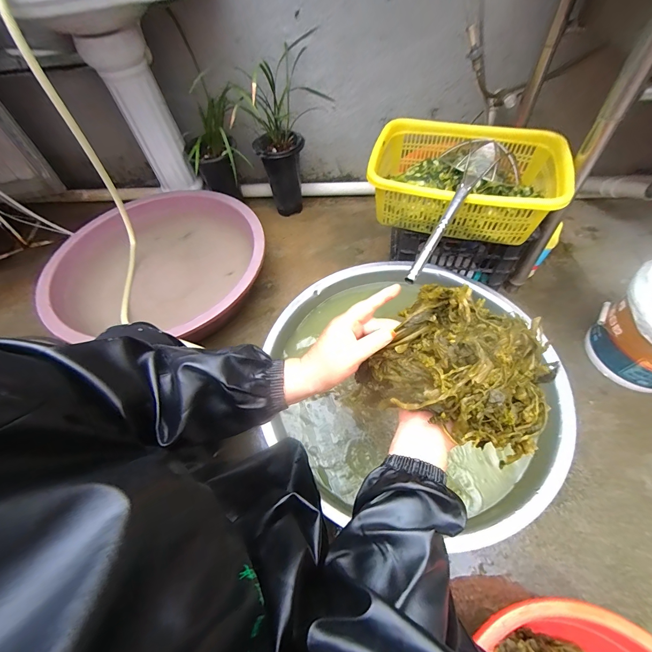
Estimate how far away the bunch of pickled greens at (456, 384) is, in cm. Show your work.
Opposite edges: (358, 368), (536, 448)
True size ≈ 22.6 cm
Apparent size = √((536 - 358)² + (448 - 368)²) = 195 px
Focal length ≈ 310 px
Depth = focal length · true size / apparent size = 310 · 22.6 / 195 = 35.9 cm
